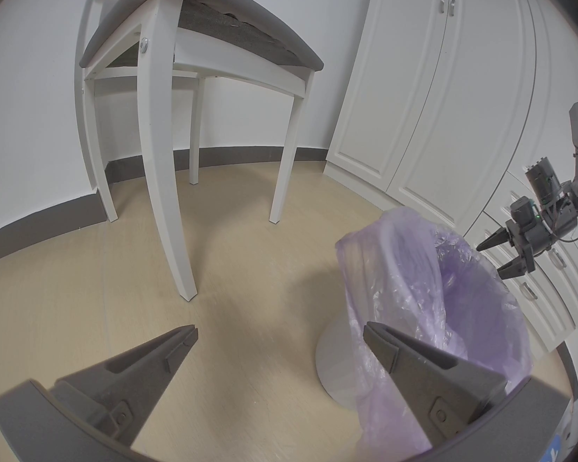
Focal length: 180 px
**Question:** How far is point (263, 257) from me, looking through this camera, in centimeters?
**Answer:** Approx. 43.4cm

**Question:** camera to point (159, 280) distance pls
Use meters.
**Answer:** Approx. 0.308m

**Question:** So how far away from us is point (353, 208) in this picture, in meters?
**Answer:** Approx. 0.779m

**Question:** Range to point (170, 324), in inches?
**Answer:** Approx. 9.9in

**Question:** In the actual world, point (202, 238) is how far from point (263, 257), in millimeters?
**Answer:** Approx. 163mm

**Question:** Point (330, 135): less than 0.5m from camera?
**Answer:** No

